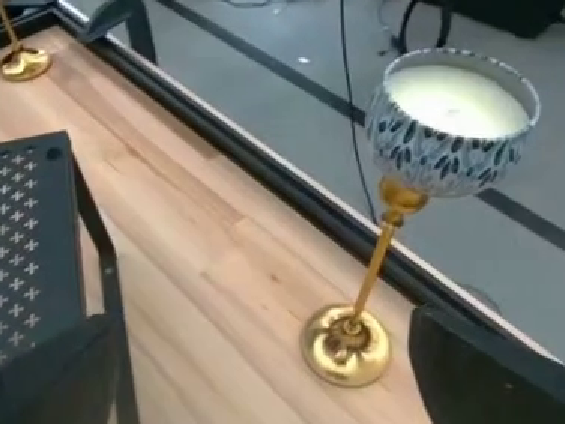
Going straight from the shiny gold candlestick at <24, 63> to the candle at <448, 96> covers 55.4 centimeters.
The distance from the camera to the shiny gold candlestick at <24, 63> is 59.9 centimeters.
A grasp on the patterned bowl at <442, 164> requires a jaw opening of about 5.6 centimeters.
